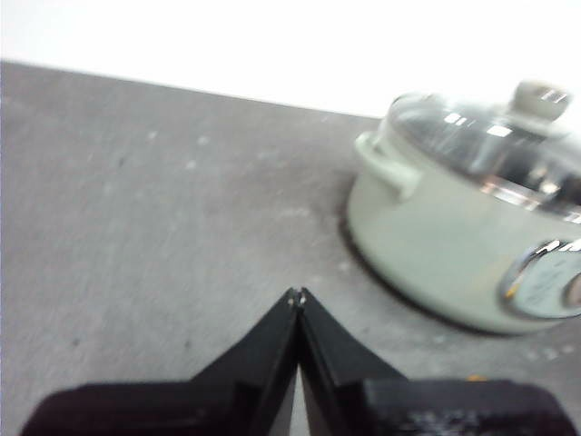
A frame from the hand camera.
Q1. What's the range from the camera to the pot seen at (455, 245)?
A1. Looks like 321 millimeters.

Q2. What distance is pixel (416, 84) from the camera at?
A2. 806 millimeters from the camera.

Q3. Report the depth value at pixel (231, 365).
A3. Depth: 84 millimeters.

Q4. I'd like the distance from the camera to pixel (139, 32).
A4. Approximately 642 millimeters.

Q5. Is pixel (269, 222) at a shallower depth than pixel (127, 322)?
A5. no

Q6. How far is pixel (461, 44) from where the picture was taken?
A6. That's 775 millimeters.

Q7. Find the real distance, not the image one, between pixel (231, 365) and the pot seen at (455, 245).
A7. Estimated: 273 millimeters.

